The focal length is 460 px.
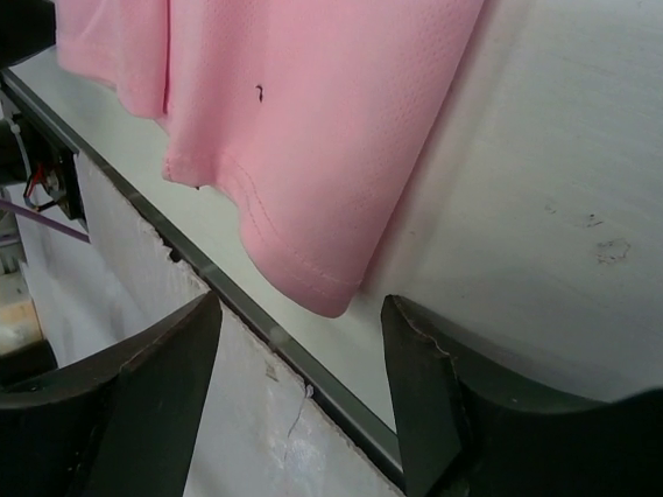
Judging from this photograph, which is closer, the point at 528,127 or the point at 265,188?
the point at 528,127

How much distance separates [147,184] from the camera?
274 mm

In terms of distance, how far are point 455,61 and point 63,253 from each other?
0.567 meters

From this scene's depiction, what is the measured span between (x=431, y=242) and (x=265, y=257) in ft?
0.182

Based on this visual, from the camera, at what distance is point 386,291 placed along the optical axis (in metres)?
0.152

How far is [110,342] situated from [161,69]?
40.2cm

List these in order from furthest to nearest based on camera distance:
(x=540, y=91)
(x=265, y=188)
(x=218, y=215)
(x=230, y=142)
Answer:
(x=218, y=215) > (x=230, y=142) > (x=265, y=188) > (x=540, y=91)

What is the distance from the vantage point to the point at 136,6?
0.630 ft

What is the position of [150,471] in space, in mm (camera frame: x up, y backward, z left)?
(-43, -87, 35)

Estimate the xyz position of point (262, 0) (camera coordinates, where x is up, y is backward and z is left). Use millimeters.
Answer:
(79, -144, 22)

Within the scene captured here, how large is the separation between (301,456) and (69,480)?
18.0 cm

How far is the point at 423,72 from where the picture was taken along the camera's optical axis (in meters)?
0.111

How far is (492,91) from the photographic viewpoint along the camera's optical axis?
0.350 ft

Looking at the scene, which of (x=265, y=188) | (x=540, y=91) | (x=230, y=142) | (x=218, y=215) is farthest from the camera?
(x=218, y=215)

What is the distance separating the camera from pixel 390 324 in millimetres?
137

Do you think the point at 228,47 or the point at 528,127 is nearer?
the point at 528,127

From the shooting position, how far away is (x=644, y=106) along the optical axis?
0.285ft

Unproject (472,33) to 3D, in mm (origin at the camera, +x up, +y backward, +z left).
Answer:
(50, -106, -32)

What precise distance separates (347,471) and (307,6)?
18.0 cm

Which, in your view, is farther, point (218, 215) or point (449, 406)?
point (218, 215)

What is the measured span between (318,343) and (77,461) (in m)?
0.134

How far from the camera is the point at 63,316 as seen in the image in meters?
0.681

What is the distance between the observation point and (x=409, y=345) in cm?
11.1
